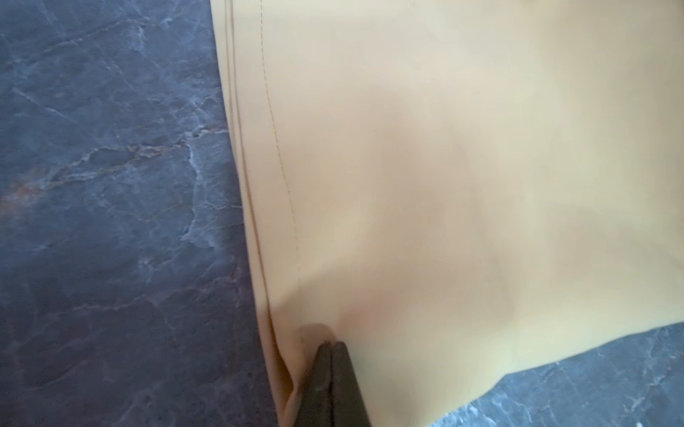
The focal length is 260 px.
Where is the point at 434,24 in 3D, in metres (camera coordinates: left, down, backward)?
(-0.045, -0.087, -0.130)

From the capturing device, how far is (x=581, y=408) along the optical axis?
0.122 metres

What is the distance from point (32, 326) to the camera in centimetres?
8.7

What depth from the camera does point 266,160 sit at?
0.378 ft

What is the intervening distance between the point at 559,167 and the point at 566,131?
0.019m

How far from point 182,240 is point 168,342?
35 mm

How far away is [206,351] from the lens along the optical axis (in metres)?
0.096

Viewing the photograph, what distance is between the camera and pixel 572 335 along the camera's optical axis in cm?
12.5

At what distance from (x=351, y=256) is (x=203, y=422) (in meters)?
0.077

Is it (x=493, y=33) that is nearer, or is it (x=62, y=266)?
(x=62, y=266)

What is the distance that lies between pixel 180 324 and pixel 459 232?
115 millimetres

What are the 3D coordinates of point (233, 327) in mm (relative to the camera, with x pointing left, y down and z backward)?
(42, 41, -100)

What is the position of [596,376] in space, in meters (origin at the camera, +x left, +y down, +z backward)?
(-0.117, 0.071, -0.127)

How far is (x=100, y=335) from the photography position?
0.091 meters

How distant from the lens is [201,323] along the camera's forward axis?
9.8 cm

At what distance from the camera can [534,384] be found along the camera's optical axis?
4.71 inches

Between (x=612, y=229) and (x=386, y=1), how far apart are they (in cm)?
14.5

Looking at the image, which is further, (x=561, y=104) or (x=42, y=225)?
(x=561, y=104)

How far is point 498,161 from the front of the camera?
116mm

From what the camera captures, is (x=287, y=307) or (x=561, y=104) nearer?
(x=287, y=307)

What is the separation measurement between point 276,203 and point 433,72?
9.2cm
